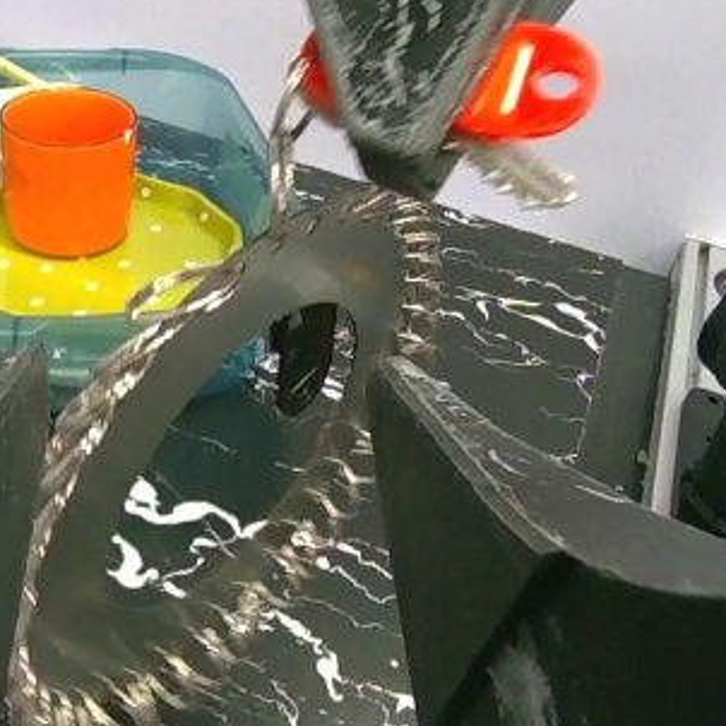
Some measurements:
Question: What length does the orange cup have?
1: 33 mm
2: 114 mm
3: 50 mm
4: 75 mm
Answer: 2

